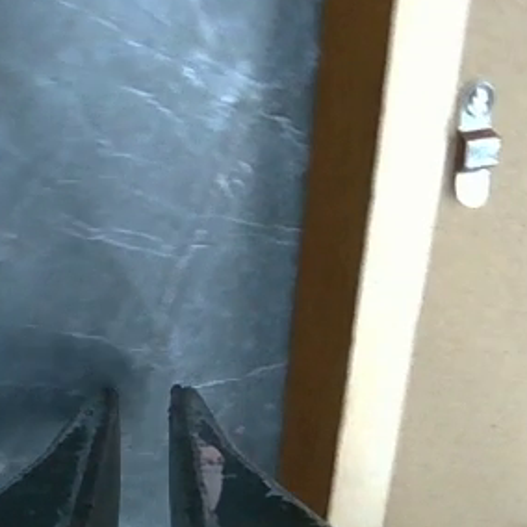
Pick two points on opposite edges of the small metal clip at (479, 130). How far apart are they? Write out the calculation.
Real span ≈ 2.4 cm
Edges: (477, 207), (481, 81)
Span in the image = sqrt((481 - 477)^2 + (207 - 81)^2) = 126 px
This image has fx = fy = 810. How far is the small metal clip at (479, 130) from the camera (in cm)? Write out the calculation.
Distance from the camera = focal length * real span / span in the image = 810 * 2.4 / 126 = 15.4 cm
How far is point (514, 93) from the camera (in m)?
0.15
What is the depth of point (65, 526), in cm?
8.2
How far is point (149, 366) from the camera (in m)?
0.15
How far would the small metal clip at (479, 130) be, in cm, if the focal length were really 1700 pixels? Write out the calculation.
Distance from the camera = focal length * real span / span in the image = 1700 * 2.4 / 126 = 32.4 cm
